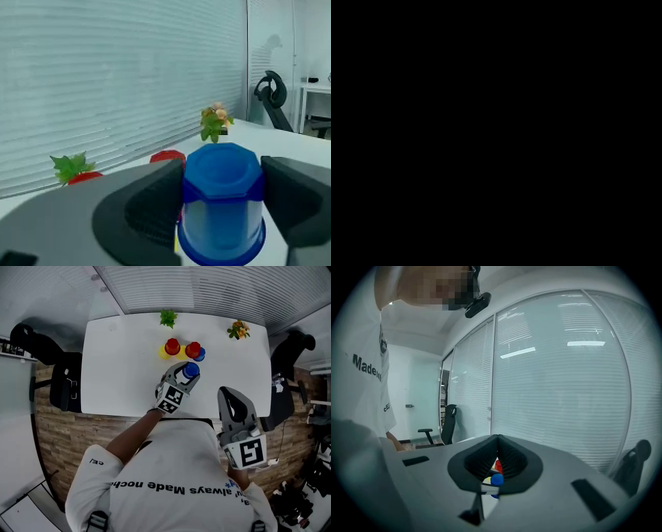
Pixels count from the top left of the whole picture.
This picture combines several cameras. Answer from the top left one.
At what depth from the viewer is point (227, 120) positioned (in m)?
0.420

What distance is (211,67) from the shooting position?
0.560 m

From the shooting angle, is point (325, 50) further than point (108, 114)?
Yes

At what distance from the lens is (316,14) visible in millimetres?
1160

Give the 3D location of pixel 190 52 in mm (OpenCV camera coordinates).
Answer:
(74, -275, 490)

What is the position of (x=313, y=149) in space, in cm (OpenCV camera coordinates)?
(44.1, 8.7, 35.6)

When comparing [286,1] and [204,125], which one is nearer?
[204,125]

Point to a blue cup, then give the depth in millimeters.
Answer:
[222, 214], 77 millimeters

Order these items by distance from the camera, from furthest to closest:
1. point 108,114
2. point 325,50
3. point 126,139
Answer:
point 325,50 > point 126,139 > point 108,114

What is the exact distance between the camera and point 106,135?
0.449 m

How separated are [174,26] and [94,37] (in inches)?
9.62

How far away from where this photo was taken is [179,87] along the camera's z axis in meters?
0.519

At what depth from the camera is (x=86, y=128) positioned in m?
0.416

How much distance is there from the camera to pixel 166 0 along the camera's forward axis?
379 mm

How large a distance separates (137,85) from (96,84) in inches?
4.29

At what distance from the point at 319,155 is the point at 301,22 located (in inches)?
78.95

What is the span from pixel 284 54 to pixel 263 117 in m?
0.648

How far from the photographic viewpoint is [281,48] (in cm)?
85.7
